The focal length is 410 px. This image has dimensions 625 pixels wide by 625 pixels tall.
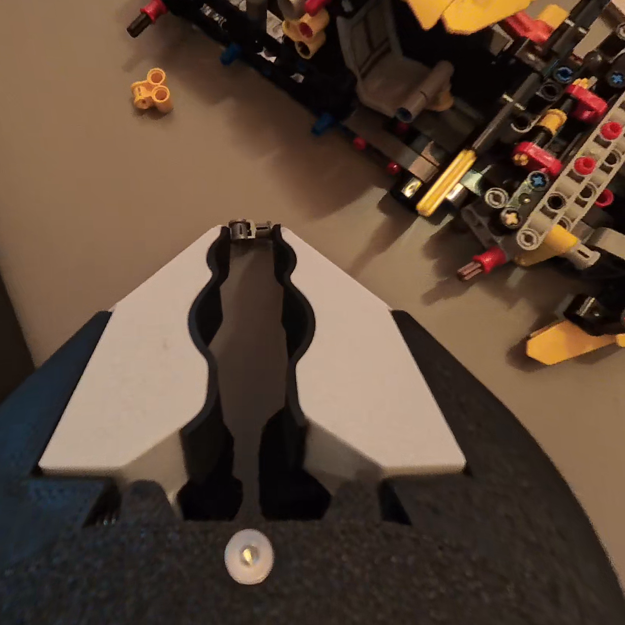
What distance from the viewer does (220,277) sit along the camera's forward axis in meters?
0.127

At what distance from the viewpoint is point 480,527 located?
0.206 feet

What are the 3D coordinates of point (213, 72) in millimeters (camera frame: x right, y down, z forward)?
(-42, -102, 159)

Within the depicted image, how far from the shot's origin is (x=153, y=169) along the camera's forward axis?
153mm

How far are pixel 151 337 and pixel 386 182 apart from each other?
0.383 ft

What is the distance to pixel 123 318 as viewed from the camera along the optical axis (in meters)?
0.088

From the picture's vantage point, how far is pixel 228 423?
148mm

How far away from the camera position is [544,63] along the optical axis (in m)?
0.128

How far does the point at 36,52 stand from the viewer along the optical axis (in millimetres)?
151

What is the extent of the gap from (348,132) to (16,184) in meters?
0.134

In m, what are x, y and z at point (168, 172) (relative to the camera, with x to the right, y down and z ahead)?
(-0.059, -0.057, 0.154)

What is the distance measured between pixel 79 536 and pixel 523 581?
56 millimetres

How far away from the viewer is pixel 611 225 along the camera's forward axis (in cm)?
15.9

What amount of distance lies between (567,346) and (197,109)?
0.165 metres

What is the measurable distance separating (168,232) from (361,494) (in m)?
0.123

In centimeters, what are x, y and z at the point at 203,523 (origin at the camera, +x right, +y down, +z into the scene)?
(-1.5, 2.7, 5.4)

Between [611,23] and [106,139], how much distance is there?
218mm

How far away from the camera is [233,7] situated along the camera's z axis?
0.136 m
